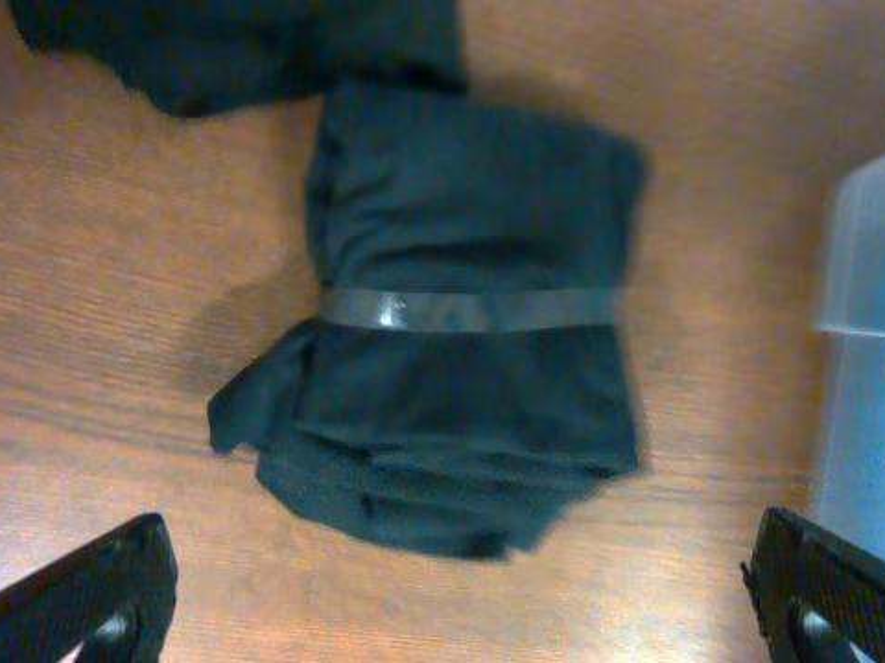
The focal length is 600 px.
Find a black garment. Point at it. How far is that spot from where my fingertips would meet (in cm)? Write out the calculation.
Where the fingertips would meet: at (462, 545), depth ≈ 9.5 cm
Black garment: at (218, 56), depth ≈ 18.5 cm
Ahead = object depth - fingertip depth = 18.5 - 9.5 = 9.0 cm
Right of the fingertips ≈ -7.7 cm
Down from the fingertips ≈ -12.0 cm
Straight-line distance = √(ahead² + right² + down²) = √(9.0² + (-7.7)² + (-12.0)²) = 16.9 cm
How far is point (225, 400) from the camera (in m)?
0.200
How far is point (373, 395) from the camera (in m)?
0.193
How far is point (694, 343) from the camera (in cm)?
24.9
